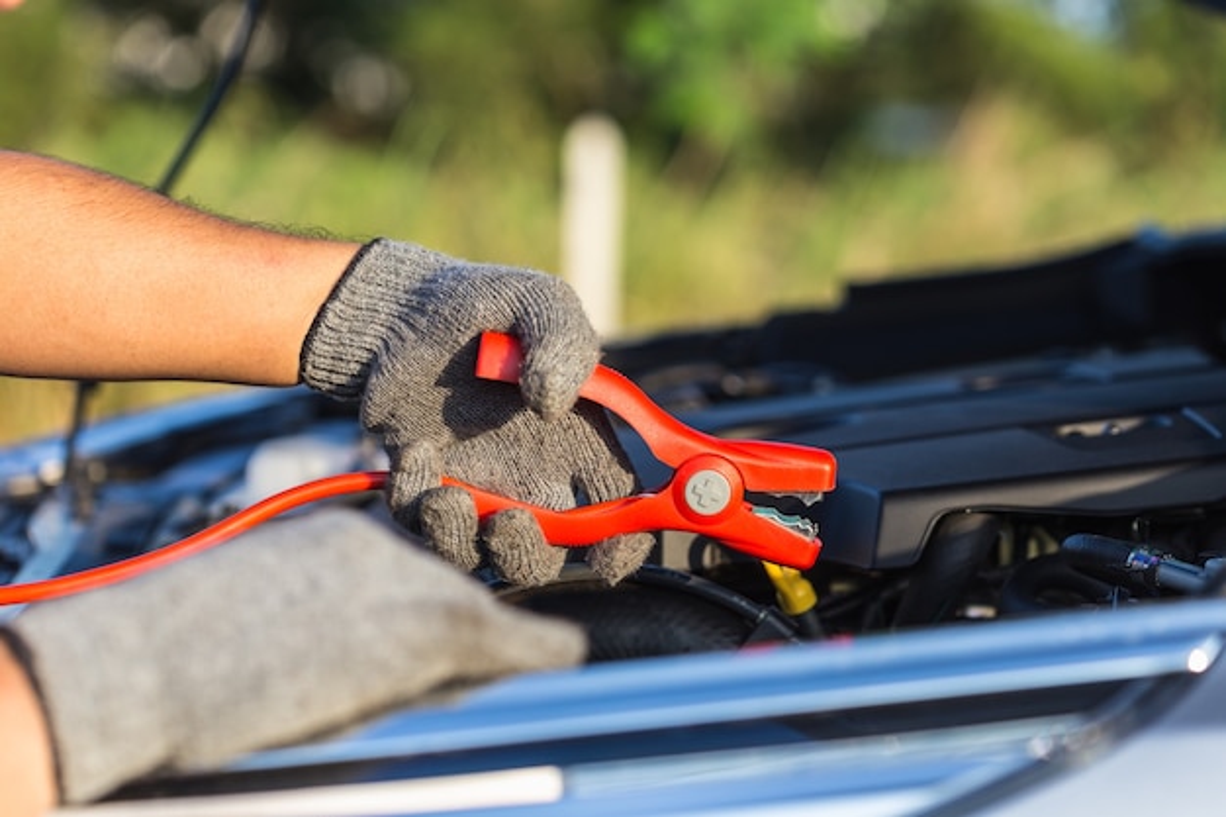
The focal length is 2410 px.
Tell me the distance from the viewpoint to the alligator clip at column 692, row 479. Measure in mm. 1139 millimetres.
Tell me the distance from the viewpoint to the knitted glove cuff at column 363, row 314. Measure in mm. 1157 millimetres.
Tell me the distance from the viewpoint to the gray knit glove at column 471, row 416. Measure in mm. 1168 millimetres.
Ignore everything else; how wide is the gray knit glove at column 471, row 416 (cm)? 12.5 centimetres.
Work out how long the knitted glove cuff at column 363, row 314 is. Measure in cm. 8.3 centimetres.
